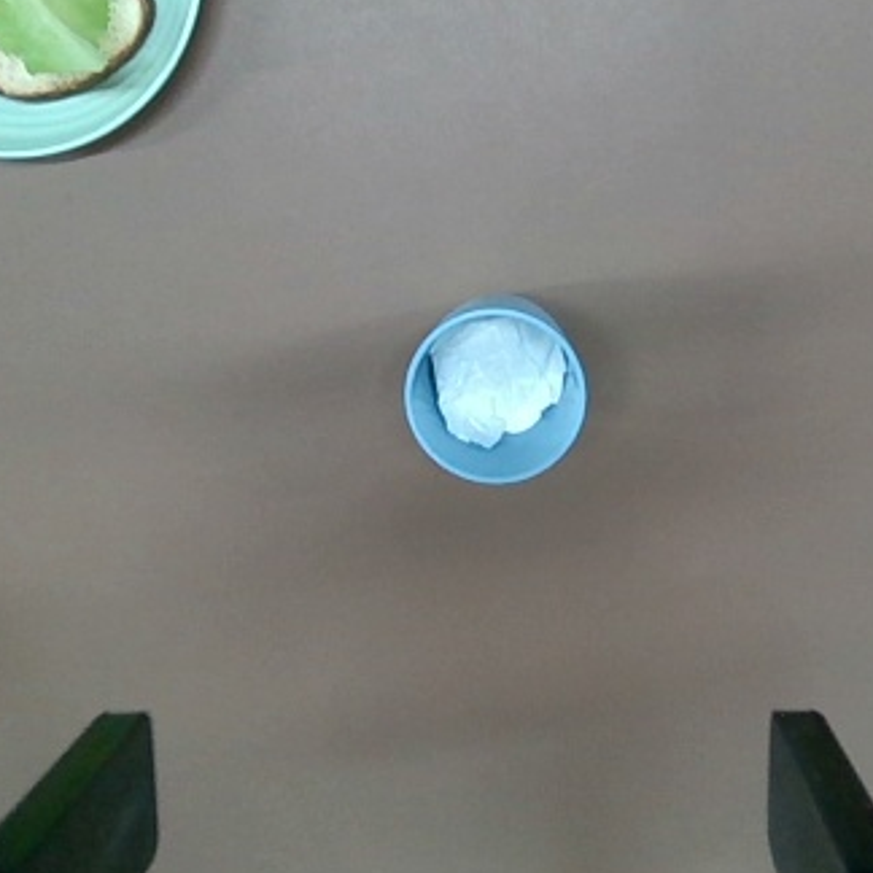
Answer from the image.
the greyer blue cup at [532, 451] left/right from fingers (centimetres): right 1.0
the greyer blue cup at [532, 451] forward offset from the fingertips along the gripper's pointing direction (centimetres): 33.4
